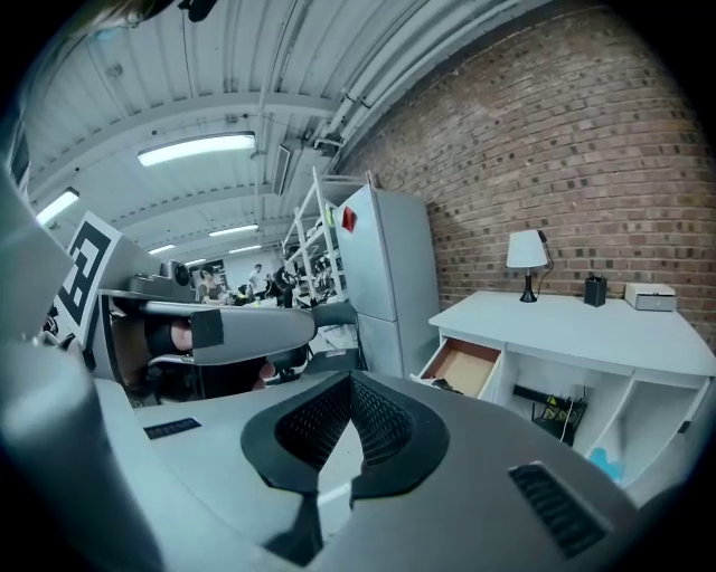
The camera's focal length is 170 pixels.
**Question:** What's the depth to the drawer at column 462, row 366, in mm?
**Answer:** 699

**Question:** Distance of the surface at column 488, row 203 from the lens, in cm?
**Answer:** 84.2

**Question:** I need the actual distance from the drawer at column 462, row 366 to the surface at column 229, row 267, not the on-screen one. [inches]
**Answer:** 211.1

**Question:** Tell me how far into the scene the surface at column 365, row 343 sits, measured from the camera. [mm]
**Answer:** 1359

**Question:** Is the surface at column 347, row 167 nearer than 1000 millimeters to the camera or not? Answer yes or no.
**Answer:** No.

